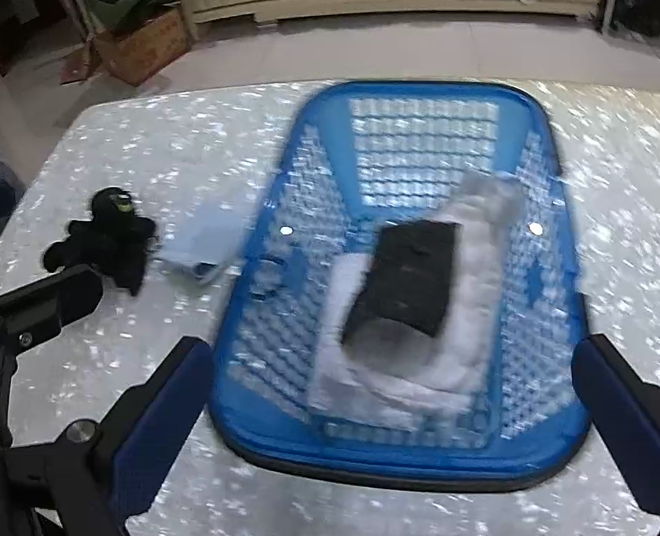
<question>Tell me how far into the scene the point at (335,221) sits, measured from the camera. (in cm) Digits only.</question>
<answer>35.3</answer>
<question>What is the Euclidean distance between the point at (407,49) and the point at (472,52)? (in cm) Digits only.</question>
<answer>22.7</answer>
<question>What's the depth of the point at (291,407) in this frame? (in cm) Digits only.</question>
<answer>25.6</answer>
<question>Which one is less deep in the scene, the point at (472,52) or the point at (43,113)?</question>
<answer>point at (472,52)</answer>
<question>Please compare the point at (407,49) and the point at (497,391) and say which is nearer to the camera.</question>
<answer>point at (497,391)</answer>
